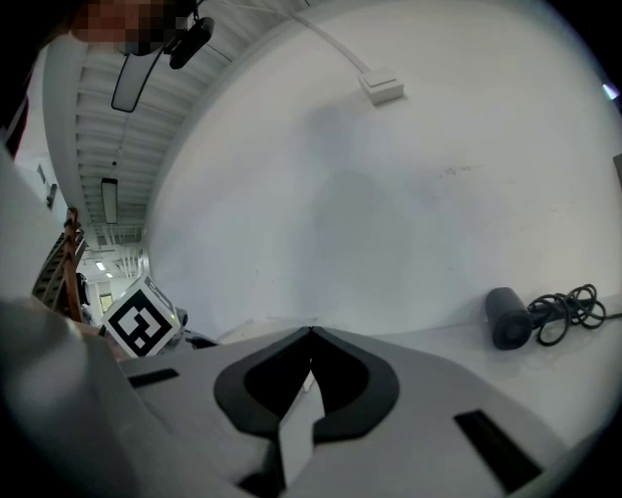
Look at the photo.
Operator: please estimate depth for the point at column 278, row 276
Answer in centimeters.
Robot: 43.4
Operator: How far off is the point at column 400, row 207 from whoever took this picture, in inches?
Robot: 10.9
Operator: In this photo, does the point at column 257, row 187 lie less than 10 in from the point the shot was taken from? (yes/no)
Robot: No
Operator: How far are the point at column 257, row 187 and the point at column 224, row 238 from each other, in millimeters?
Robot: 256
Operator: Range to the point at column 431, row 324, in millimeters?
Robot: 254
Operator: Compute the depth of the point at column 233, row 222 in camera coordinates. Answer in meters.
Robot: 0.525
